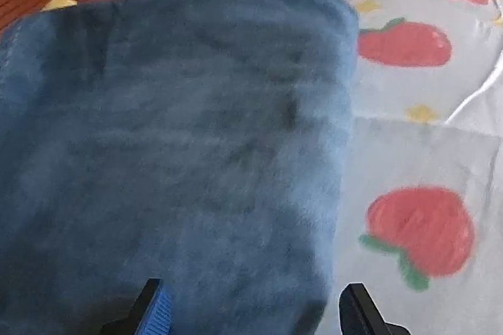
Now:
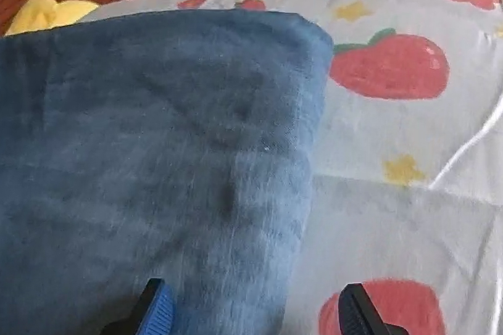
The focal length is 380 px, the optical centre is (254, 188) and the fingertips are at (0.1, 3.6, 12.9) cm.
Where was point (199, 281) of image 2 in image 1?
[273, 169]
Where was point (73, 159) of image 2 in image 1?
[138, 100]
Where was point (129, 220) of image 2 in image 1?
[200, 136]
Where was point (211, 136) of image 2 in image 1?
[271, 73]
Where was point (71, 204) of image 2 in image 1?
[142, 131]
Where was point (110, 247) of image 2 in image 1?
[184, 156]
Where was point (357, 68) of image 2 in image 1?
[376, 45]
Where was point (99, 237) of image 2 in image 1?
[172, 151]
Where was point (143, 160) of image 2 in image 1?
[209, 95]
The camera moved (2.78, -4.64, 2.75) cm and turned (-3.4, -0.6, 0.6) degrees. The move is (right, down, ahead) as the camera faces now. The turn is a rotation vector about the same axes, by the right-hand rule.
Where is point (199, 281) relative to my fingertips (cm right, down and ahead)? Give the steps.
Same point in image 1: (273, 169)
Lens distortion: small
Without the rotation = (273, 169) rotated by (3.4, 0.6, -0.6) degrees = (277, 146)
Disparity in y = 146 − 281 = -135 px
Pixels from centre = 146 − 188 = -42 px
Depth = (focal length × move down − pixels from centre × move ahead) ÷ disparity = (380 × (-4.64) − (-42) × 2.75) ÷ (-135) = (-1763.2 − (-115.5)) ÷ (-135) = -1647.7 ÷ (-135) = 12.2 cm
Right of the camera = (x − centre x) × depth ÷ focal length = (199 − 254) × 12.2 ÷ 380 = -1.8 cm
Down from the camera = (y − centre y) × depth ÷ focal length = (281 − 188) × 12.2 ÷ 380 = 3.0 cm
From the fingertips = (right, down, depth) − fingertips = (-1.8, 3.0, 12.2) − (0.1, 3.6, 12.9) = (-1.9, -0.6, -0.7) cm
Between the fingers? yes
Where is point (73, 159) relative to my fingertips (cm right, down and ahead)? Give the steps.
Same point in image 1: (138, 100)
Lens distortion: noticeable, but triangulation still works here
Without the rotation = (138, 100) rotated by (3.4, 0.6, -0.6) degrees = (140, 77)
Disparity in y = 77 − 159 = -82 px
Pixels from centre = 77 − 188 = -111 px
Depth = (focal length × move down − pixels from centre × move ahead) ÷ disparity = (380 × (-4.64) − (-111) × 2.75) ÷ (-82) = (-1763.2 − (-305.25)) ÷ (-82) = -1457.95 ÷ (-82) = 17.8 cm
Right of the camera ≈ -9.2 cm
Down from the camera ≈ -1.5 cm
From the fingertips = (right, down, depth) − fingertips = (-9.2, -1.5, 17.8) − (0.1, 3.6, 12.9) = (-9.3, -5.1, 4.9) cm
Between the fingers? no
